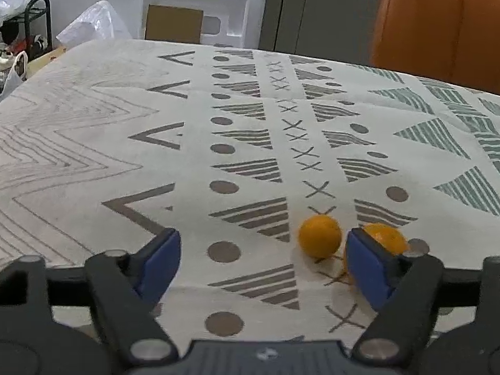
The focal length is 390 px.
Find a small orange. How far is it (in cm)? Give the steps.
Position in the image: (320, 234)
Edges: (320, 215), (320, 258)
Apparent size = 258 - 215 = 43 px
Physical size ≈ 2.5 cm
Depth = focal length × physical size / apparent size = 390 × 2.5 / 43 = 22.7 cm
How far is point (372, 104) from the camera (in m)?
0.394
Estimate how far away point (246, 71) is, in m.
0.420
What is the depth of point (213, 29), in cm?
159.8
